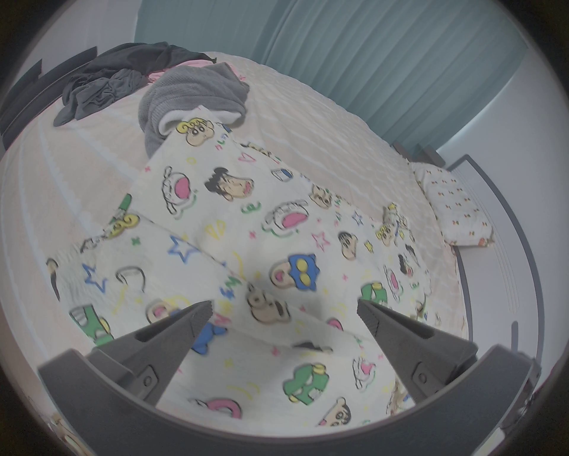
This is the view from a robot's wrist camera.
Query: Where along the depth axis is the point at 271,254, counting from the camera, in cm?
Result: 14.9
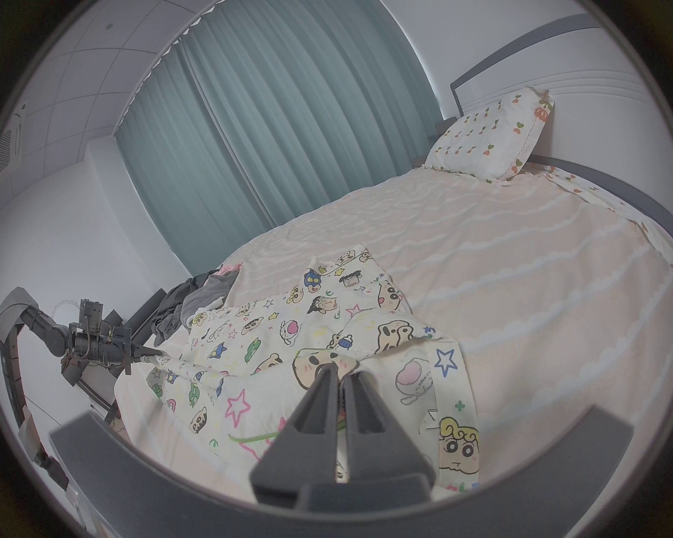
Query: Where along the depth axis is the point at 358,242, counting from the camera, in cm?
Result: 45.5
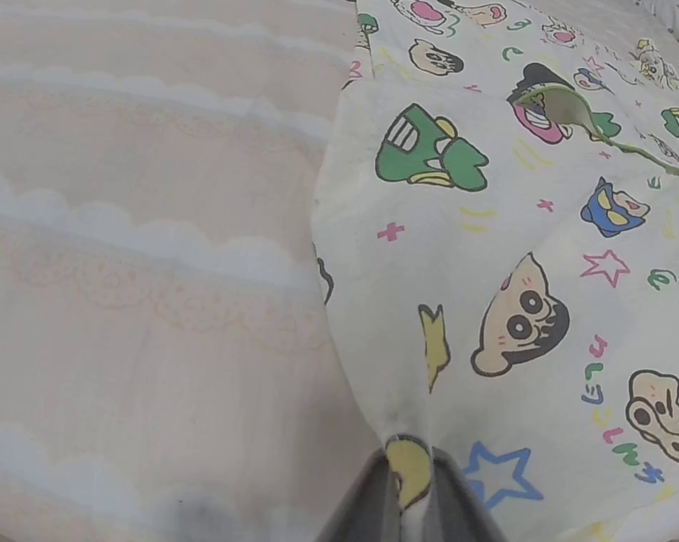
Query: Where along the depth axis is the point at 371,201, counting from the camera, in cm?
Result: 12.5
